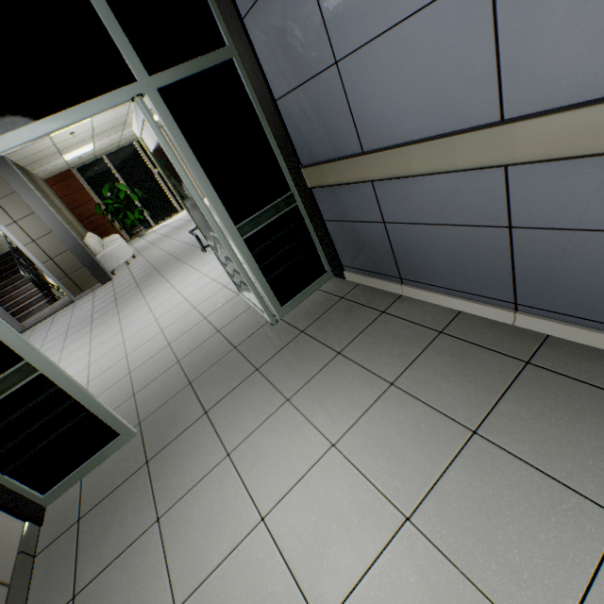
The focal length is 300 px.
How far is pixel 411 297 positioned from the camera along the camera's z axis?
239 cm

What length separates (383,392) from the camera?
1810mm

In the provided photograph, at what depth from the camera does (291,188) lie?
2688 millimetres

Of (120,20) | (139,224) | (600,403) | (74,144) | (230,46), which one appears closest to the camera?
(600,403)

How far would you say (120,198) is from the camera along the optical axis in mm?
12633

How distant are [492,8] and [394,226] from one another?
114 centimetres

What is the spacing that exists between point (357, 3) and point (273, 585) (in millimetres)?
2607

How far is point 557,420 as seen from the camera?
4.35 feet

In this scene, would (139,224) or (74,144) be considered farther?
(139,224)

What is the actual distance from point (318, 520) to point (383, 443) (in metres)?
0.48

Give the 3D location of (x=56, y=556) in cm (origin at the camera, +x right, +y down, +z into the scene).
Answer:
(-151, 156, 185)

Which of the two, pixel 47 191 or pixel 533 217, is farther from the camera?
pixel 47 191

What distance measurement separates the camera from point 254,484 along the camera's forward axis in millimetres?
1683

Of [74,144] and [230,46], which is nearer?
[230,46]

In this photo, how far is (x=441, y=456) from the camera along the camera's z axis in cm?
141

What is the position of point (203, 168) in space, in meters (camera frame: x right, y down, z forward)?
(-0.74, -1.01, 2.28)

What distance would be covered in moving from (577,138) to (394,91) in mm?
825

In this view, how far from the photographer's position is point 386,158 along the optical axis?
1716mm

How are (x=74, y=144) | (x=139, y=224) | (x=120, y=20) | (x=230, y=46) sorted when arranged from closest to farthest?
1. (x=120, y=20)
2. (x=230, y=46)
3. (x=74, y=144)
4. (x=139, y=224)

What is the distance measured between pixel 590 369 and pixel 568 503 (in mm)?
662

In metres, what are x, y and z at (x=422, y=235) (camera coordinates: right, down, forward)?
(0.77, -0.43, 1.94)

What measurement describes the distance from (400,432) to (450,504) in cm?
37

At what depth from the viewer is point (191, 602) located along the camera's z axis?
1356 millimetres
